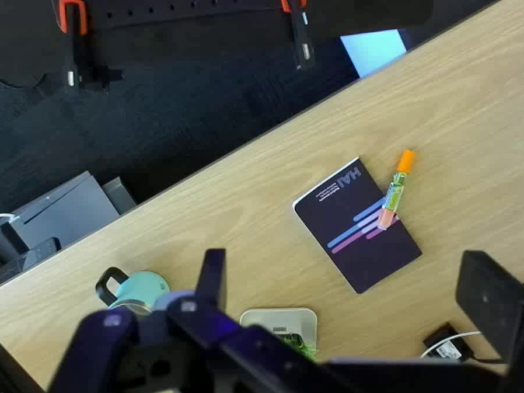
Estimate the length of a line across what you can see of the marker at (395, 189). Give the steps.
Real size: about 13.5 cm
Opposite edges: (382, 229), (409, 150)
Apparent size = sqrt((409 - 382)^2 + (229 - 150)^2) = 83 px
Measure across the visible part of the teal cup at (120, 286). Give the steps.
Real size: about 9.9 cm
Opposite edges: (98, 280), (158, 298)
Apparent size = sqrt((158 - 98)^2 + (298 - 280)^2) = 63 px
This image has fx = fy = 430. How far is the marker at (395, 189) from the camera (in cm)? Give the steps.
Distance = focal length * real size / apparent size = 430 * 13.5 / 83 = 69.9 cm
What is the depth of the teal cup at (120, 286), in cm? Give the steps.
Distance = focal length * real size / apparent size = 430 * 9.9 / 63 = 67.6 cm
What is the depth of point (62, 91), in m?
1.370
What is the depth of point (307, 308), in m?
0.789
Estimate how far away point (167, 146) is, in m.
1.452
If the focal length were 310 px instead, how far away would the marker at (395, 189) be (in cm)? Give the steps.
Distance = focal length * real size / apparent size = 310 * 13.5 / 83 = 50.4 cm
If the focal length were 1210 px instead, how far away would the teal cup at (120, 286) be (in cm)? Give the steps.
Distance = focal length * real size / apparent size = 1210 * 9.9 / 63 = 190.1 cm
